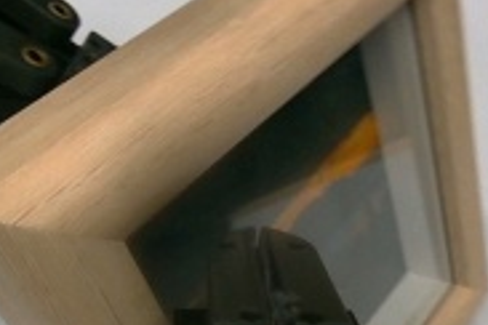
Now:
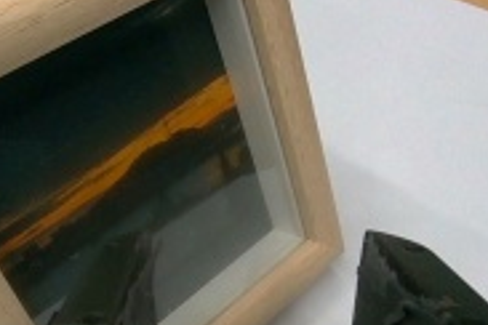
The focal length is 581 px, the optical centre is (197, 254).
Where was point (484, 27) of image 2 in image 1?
out of view
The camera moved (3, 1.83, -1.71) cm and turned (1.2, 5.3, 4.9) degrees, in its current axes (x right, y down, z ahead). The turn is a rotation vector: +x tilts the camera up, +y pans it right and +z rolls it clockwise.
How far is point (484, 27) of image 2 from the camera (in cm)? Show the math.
In image 1: out of view, so can't triangulate
Depth ≈ 30.5 cm
